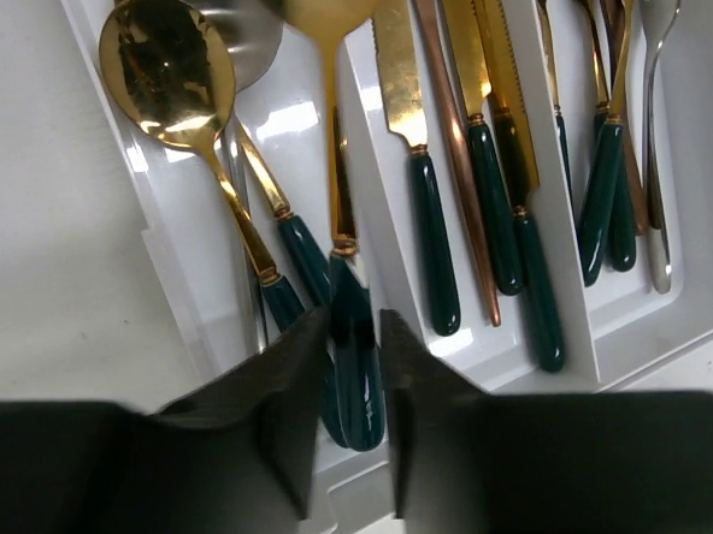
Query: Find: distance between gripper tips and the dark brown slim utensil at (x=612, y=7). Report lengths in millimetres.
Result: Looks like 188 mm.
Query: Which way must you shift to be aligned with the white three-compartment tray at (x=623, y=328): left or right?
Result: The answer is right.
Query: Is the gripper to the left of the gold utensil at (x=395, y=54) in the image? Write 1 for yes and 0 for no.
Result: 1
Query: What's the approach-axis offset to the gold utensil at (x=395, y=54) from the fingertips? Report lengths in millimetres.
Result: 109 mm in the pointing direction.
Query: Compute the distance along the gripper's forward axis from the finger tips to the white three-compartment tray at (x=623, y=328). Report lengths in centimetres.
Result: Roughly 5.6 cm ahead of the tips.
